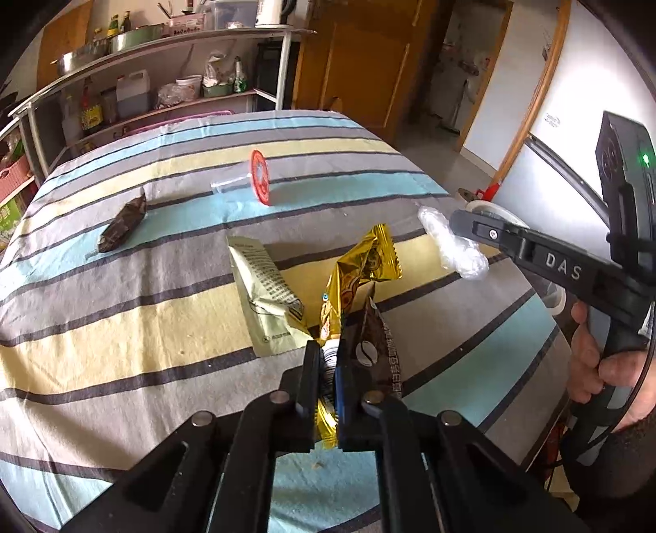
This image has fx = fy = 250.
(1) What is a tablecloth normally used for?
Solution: It covers a table to protect or decorate it.
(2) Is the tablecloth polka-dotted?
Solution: No, it's striped.
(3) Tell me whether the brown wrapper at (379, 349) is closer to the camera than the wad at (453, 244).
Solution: Yes.
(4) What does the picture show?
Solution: A black gripper reaches toward a shiny gold wrapper on a cloth-covered table scattered with other wrappers, a clear plastic container and crumpled plastic, with kitchen shelves behind.
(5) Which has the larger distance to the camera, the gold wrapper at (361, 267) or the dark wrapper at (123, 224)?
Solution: The dark wrapper.
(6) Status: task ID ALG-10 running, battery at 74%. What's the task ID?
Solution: ALG-10
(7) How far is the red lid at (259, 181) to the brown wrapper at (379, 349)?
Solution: 150 mm.
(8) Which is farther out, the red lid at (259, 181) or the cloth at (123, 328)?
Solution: The red lid.
